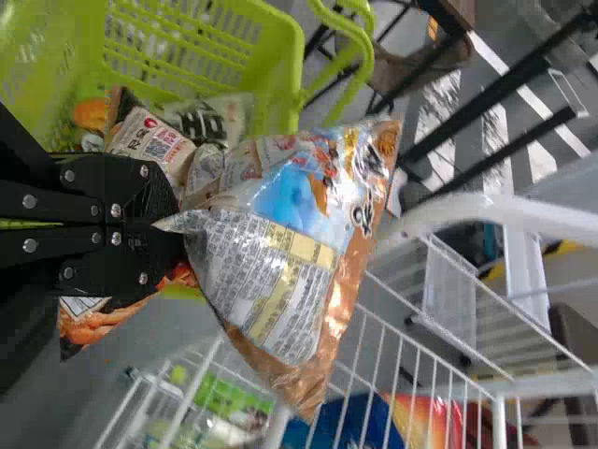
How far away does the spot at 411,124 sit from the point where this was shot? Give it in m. 2.63
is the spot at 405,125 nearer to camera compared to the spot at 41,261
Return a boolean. False
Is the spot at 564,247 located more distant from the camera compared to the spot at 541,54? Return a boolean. True
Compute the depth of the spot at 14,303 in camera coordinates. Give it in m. 0.10
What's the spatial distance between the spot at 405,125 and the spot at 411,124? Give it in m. 0.07
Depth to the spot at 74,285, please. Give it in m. 0.11
